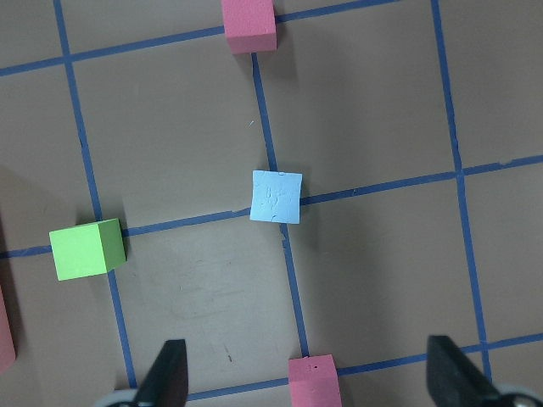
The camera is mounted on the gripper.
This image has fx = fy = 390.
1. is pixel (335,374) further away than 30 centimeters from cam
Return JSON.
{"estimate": true}
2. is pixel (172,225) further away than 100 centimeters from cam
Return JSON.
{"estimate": false}
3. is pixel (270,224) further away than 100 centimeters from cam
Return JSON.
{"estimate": false}
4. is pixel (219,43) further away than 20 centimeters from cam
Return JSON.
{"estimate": true}
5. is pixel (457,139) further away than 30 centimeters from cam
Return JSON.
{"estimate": true}
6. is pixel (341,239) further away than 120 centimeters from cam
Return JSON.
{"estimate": false}
